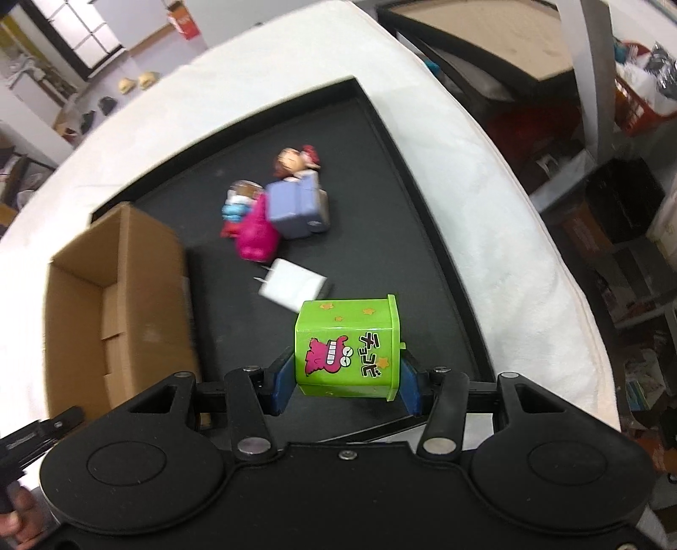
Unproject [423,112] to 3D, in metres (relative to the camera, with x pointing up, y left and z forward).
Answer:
(0.154, -0.069, 0.254)

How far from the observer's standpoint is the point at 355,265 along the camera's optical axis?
8.86 inches

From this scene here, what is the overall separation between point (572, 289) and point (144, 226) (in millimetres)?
320

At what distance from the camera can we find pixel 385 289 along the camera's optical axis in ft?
0.711

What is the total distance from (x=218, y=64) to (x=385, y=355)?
485 millimetres

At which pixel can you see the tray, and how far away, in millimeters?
(423,237), 222 millimeters

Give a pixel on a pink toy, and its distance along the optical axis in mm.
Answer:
[256, 239], 220 mm

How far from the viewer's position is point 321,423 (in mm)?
196

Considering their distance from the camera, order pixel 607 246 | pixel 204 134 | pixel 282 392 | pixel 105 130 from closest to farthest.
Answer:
pixel 282 392
pixel 204 134
pixel 105 130
pixel 607 246

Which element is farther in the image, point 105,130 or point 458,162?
point 105,130

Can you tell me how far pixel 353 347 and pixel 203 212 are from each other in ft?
0.726

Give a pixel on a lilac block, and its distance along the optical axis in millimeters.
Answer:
[296,210], 206 millimeters

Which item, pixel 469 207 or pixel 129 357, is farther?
pixel 469 207

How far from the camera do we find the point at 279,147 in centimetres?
27.2

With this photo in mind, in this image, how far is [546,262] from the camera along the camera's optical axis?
0.634 feet

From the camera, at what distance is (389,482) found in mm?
47

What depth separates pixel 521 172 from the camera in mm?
477

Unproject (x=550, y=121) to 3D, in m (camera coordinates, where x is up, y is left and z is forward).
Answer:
(0.249, -0.315, 0.369)

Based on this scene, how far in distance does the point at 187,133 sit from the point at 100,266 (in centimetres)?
19.3

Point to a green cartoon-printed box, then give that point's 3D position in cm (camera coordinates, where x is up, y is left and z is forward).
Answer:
(349, 347), at (-2.5, -0.1, 12.0)

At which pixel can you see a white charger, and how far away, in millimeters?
[294, 288], 209 millimeters

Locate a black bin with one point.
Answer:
(622, 203)

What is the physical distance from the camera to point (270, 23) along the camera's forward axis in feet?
1.244
